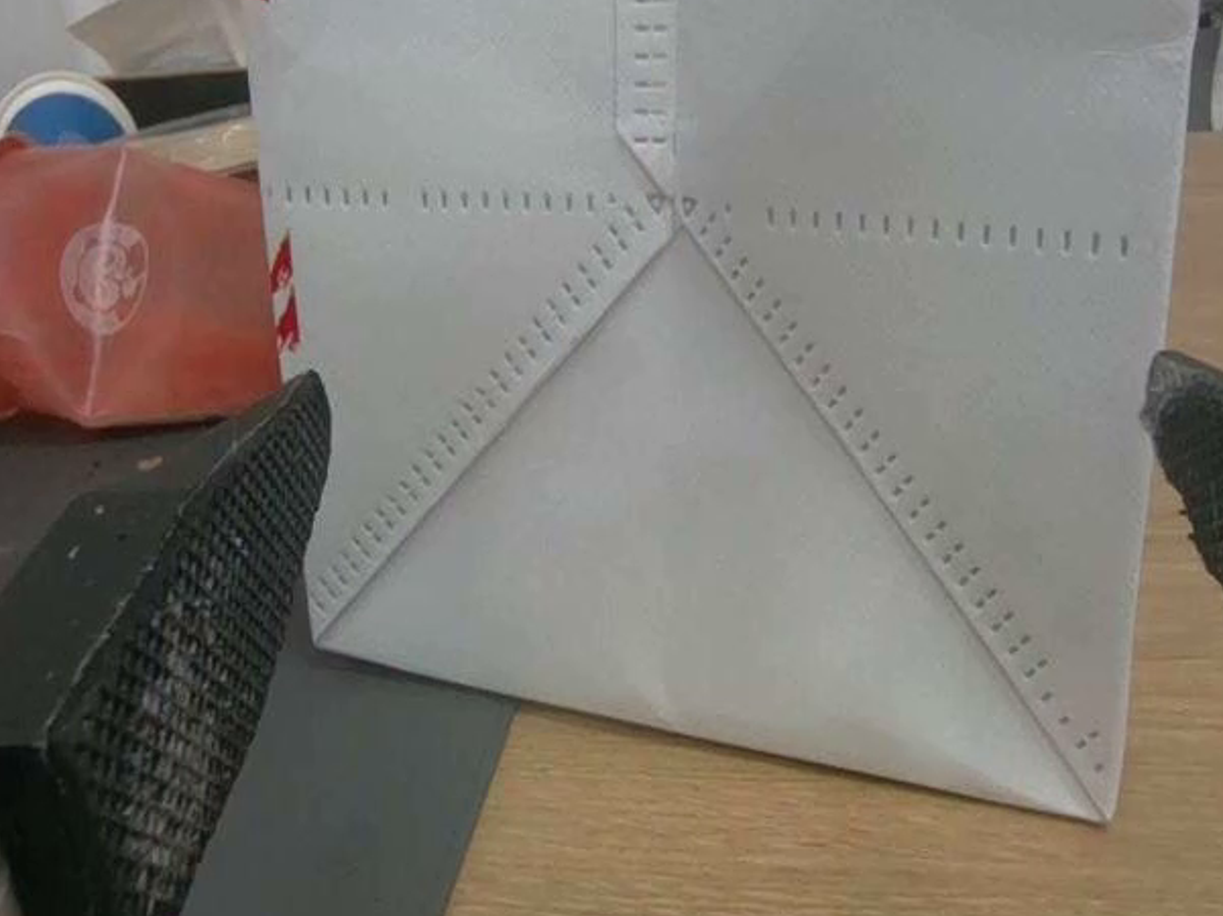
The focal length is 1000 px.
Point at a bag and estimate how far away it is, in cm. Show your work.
Location: (733, 194)
Edges: (269, 232), (1175, 232)
Span in pixels = 1175 - 269 = 906 px
Physical span: about 18.9 cm
Distance from the camera = focal length * physical span / span in pixels = 1000 * 18.9 / 906 = 20.9 cm
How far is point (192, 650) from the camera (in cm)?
8.9
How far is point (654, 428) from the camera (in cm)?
21.9
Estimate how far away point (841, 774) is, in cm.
22.3
